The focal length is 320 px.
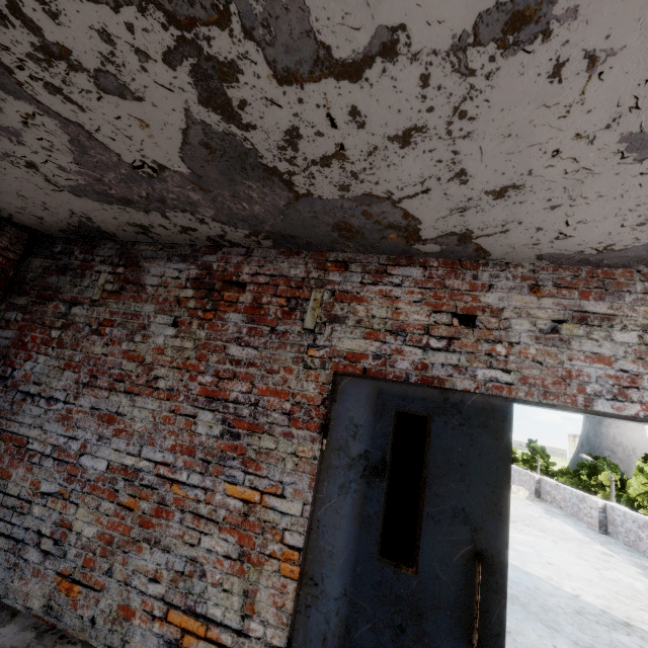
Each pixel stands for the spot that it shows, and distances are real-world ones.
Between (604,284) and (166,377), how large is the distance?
343 cm

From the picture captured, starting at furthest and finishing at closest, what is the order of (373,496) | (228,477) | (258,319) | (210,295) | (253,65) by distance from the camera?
(210,295) → (258,319) → (228,477) → (373,496) → (253,65)

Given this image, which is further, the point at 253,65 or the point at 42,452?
the point at 42,452

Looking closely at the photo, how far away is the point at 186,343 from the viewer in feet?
9.37

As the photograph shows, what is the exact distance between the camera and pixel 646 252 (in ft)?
6.67

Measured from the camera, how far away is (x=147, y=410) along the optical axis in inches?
108

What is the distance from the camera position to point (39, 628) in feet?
7.80

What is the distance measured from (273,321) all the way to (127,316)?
150cm

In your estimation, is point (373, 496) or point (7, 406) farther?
point (7, 406)

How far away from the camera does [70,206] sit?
2.85m

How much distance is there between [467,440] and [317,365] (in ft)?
3.77

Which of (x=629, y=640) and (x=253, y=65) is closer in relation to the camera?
(x=253, y=65)

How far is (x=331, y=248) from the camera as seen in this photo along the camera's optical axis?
107 inches

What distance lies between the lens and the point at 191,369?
2771mm

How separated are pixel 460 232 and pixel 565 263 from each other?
2.76 feet

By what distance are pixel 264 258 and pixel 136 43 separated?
5.60 feet

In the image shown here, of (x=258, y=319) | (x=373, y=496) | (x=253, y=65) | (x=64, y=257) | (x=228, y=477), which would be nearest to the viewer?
(x=253, y=65)

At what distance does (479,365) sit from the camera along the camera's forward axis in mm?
2273

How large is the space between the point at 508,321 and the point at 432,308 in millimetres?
524

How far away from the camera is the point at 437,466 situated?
6.64ft

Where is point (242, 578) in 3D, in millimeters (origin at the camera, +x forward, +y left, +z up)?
(2225, 560, -1748)

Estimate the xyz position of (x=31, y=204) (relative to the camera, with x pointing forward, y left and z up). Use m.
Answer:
(2.94, 2.65, 1.09)

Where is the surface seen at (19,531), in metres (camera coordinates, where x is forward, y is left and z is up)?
(2.70, 2.54, -1.73)
